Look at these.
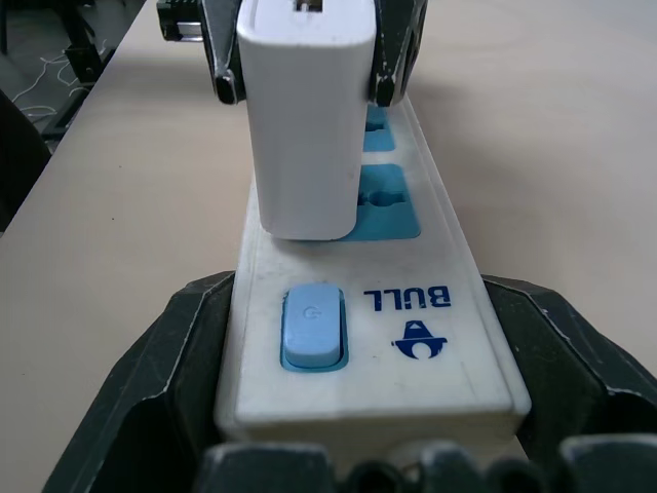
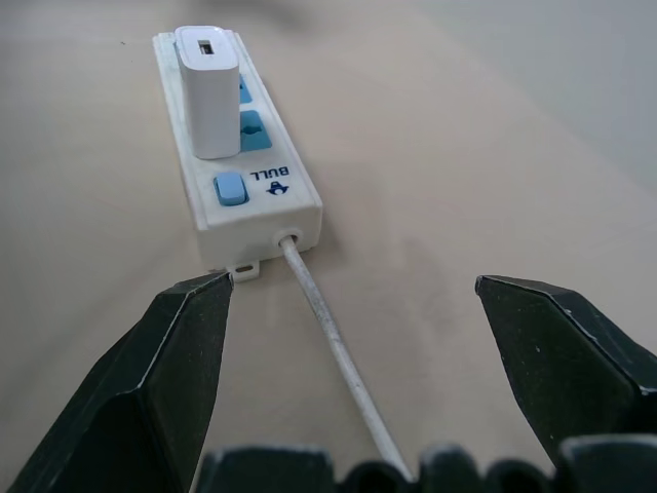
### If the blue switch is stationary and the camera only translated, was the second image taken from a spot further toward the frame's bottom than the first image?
Yes

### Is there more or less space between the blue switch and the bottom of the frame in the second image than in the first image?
More

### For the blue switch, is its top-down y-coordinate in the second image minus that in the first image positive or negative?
Negative

